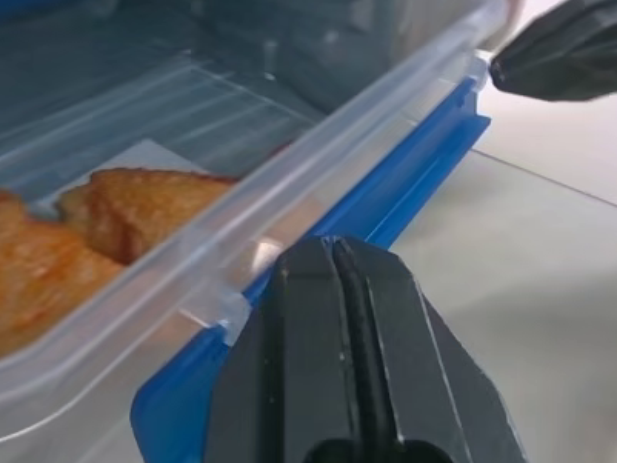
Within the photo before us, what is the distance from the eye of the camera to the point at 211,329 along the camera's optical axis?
0.130 m

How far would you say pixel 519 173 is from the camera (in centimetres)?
30.2

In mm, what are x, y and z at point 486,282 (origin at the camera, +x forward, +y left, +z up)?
(236, -68, -19)

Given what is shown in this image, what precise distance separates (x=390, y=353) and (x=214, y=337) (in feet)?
0.225

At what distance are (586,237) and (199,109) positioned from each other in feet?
0.606

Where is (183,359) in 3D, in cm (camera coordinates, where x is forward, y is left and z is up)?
(13.1, 2.7, -2.8)

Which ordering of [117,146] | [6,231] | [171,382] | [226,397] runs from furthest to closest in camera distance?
[117,146], [6,231], [171,382], [226,397]

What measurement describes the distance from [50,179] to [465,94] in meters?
0.166

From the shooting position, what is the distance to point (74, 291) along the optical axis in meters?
0.176

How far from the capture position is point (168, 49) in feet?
1.042

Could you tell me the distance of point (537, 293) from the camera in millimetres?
237

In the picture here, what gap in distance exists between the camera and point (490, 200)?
0.914ft

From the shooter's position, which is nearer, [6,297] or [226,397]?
[226,397]

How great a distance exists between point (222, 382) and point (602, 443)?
16.3 cm

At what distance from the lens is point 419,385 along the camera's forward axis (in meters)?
0.063

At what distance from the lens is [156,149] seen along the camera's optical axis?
0.259 meters

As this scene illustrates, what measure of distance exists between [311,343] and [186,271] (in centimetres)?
6.1

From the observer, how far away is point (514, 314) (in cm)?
22.7

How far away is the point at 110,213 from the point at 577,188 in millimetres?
221

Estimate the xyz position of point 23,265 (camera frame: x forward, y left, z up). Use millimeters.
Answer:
(181, 86, -10)

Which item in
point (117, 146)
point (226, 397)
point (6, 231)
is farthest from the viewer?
point (117, 146)

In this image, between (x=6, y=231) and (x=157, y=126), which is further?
(x=157, y=126)

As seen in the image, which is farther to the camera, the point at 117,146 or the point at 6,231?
the point at 117,146
